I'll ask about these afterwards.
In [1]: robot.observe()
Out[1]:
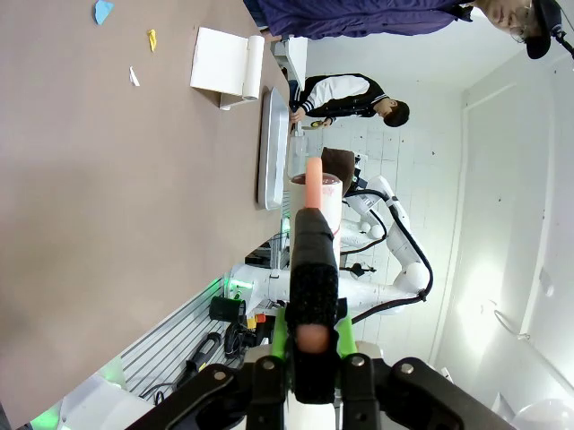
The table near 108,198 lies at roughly 11.7 inches from the camera.
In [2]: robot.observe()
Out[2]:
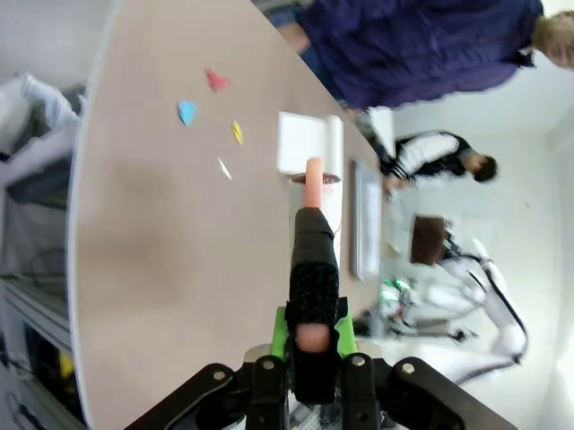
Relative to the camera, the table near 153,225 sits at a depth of 12.0 inches.
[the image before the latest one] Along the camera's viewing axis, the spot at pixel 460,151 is 141.0 inches out.
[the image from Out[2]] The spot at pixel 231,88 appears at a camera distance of 16.5 inches.
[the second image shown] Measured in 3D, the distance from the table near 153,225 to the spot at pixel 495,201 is 159.3 inches.
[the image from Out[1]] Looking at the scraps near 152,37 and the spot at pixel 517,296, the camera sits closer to the scraps near 152,37.
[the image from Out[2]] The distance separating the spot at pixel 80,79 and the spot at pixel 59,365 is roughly 37.9 inches.
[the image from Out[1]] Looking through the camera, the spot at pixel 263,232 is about 40.5 inches away.
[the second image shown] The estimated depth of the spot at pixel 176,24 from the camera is 12.3 inches.
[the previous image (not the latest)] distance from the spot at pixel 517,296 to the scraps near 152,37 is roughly 109.5 inches
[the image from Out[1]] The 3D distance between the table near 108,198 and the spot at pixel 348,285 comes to 37.1 inches.
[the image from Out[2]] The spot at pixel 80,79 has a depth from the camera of 37.2 inches.
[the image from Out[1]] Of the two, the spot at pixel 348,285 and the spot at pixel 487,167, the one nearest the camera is the spot at pixel 348,285.
